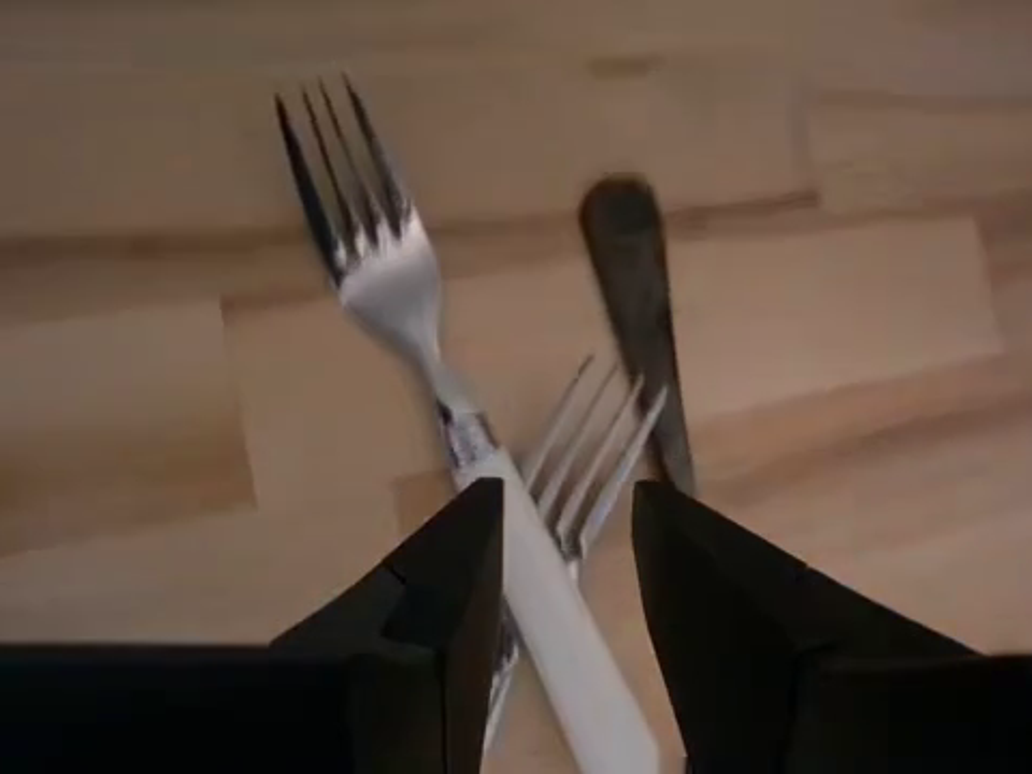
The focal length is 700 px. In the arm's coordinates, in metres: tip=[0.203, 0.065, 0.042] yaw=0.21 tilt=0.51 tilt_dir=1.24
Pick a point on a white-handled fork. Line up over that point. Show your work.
White-handled fork: pixel (368, 235)
Going straight down, the gripper lands at: (495, 493)
Gap right in the picture ≈ -0.029 m
Gap up in the picture ≈ 0.058 m
Picture right, in the arm's axes = (cos(yaw), sin(yaw)) = (cos(0.21), sin(0.21)) = (0.978, 0.208)
Picture up, in the arm's axes = (-sin(yaw), cos(yaw)) = (-0.208, 0.978)
Move = gap right × picture right + gap up × picture up = -0.029 × (0.978, 0.208) + 0.058 × (-0.208, 0.978) = (-0.040, 0.051) m
Target = tip + move = (0.203, 0.065) + (-0.040, 0.051) = (0.163, 0.116) m
Length of the move = √((-0.040)² + 0.051²) = 0.065 m
Lined up to begin with (within 0.02 m)? 0.065 ≥ 0.02, so no
